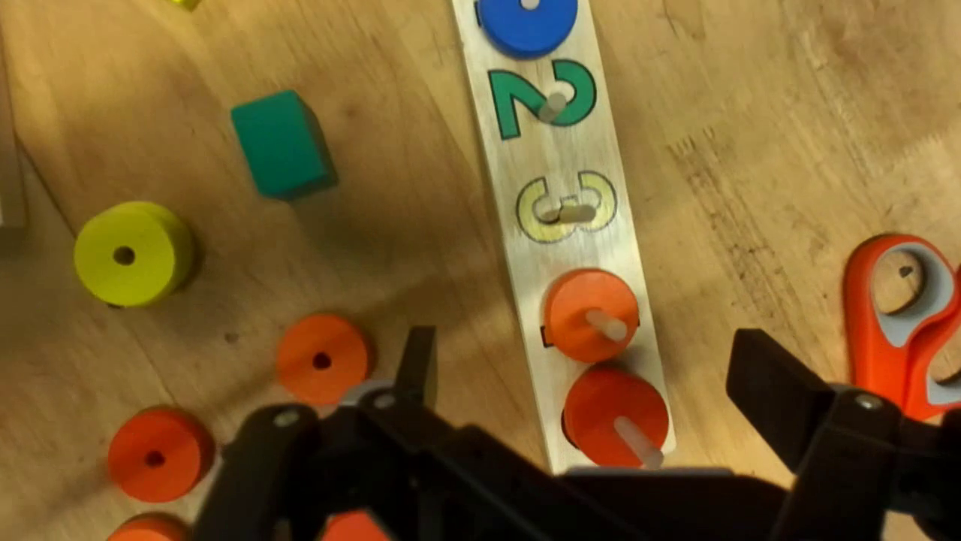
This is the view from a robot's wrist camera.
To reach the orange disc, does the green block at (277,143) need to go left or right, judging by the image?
right

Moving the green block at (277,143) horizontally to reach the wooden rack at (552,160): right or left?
right

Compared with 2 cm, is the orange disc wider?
yes

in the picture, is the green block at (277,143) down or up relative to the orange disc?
up

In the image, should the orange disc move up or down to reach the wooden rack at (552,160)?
up

